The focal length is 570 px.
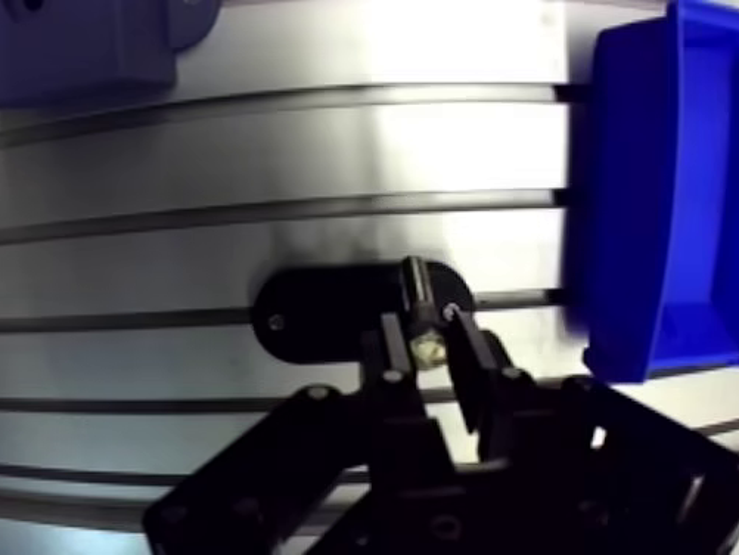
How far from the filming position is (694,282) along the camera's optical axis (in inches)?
10.86

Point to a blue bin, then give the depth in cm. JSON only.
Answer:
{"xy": [708, 192], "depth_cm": 26.1}

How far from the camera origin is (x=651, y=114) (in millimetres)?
195

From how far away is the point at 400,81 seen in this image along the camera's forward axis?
24.0cm

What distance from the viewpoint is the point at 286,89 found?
9.41 inches

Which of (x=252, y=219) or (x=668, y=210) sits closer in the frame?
(x=668, y=210)

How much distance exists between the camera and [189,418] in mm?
285

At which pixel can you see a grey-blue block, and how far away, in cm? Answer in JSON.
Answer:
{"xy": [59, 53], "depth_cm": 16.2}

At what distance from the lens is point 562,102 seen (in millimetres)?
249

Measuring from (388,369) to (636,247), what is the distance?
0.133 m

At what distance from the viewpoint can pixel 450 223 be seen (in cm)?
26.2

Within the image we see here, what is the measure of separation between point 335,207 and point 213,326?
84 mm

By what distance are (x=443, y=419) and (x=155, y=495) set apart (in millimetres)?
174

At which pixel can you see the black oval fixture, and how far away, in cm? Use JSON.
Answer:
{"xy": [325, 313], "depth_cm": 25.9}

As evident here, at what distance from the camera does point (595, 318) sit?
0.845 ft

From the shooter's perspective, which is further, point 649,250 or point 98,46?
point 649,250

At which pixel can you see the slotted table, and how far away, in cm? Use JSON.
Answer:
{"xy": [294, 161], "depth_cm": 24.8}

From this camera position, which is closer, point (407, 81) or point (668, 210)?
point (668, 210)

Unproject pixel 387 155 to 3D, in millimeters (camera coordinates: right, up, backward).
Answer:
(8, 54, -250)

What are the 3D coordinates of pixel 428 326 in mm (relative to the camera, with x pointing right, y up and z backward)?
(19, -16, -179)

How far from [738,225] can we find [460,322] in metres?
0.196
